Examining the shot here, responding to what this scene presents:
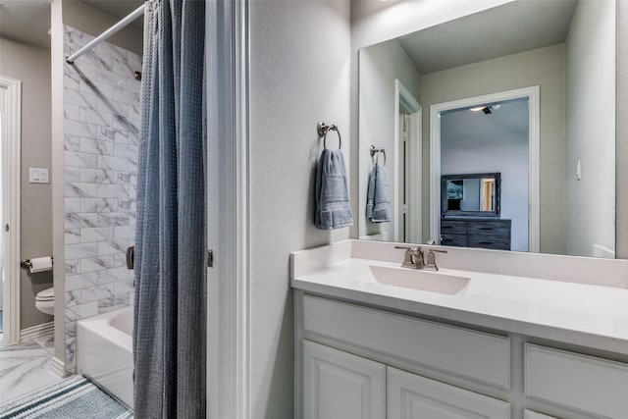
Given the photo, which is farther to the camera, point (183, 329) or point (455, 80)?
point (455, 80)

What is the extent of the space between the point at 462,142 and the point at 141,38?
2.47 meters

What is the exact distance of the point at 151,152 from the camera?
117 centimetres

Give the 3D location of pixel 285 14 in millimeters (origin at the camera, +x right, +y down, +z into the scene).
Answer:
(-114, -772, 1193)

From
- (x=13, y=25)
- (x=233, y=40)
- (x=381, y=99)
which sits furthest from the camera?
(x=13, y=25)

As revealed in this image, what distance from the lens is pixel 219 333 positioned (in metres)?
1.01

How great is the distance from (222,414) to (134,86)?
230cm

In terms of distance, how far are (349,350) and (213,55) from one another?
1127 millimetres

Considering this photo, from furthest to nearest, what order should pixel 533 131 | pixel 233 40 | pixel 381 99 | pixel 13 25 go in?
pixel 13 25, pixel 381 99, pixel 533 131, pixel 233 40

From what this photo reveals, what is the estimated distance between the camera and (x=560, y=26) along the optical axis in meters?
1.19

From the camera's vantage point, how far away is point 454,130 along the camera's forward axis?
143cm

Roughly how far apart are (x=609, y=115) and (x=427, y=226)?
30.5 inches

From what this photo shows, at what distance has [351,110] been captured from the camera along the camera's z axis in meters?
1.67

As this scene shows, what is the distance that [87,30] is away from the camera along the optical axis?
1974 mm

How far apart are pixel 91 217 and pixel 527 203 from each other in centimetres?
250

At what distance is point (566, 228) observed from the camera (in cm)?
119

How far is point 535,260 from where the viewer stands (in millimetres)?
1221

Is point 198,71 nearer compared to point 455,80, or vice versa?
point 198,71

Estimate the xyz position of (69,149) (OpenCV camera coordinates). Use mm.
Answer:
(-1526, -373, 1882)

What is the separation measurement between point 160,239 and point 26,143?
2238mm

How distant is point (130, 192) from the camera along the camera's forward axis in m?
2.27

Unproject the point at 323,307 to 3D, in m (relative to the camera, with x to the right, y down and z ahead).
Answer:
(0.04, 0.37, 1.14)

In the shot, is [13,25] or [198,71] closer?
[198,71]
